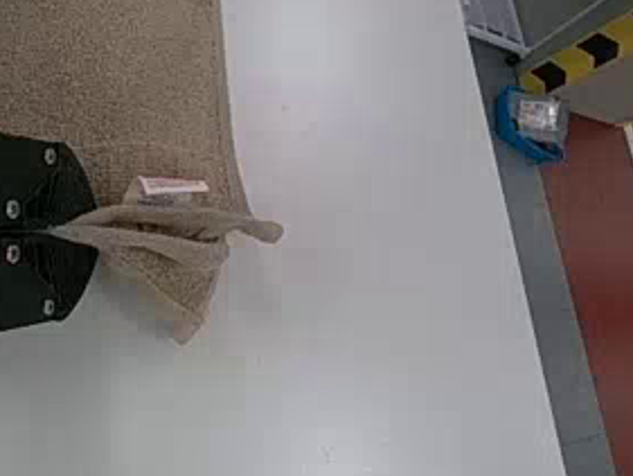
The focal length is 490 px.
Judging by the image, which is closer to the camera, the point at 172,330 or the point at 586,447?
the point at 172,330

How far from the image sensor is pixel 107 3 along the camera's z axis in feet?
0.782

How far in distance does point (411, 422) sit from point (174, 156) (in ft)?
0.646

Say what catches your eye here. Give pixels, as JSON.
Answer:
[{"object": "small white label", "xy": [172, 188]}]

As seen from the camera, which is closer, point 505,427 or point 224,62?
point 224,62

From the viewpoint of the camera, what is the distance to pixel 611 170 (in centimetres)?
248.9

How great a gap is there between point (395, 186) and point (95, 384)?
0.217 meters

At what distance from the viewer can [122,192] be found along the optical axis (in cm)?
22.2

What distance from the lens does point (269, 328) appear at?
0.828 feet

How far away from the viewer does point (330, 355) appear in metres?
0.268

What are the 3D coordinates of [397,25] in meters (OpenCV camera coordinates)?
(0.061, -0.161, 0.377)

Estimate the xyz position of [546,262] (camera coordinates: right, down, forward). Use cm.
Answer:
(86.2, 9.3, 195.5)

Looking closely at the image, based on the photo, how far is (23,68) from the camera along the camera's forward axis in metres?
0.212

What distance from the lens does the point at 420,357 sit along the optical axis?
303 mm

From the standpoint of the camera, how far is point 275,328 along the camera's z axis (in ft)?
0.836

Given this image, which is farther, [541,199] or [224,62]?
[541,199]

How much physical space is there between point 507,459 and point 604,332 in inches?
80.44

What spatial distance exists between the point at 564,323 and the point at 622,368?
38.5 cm
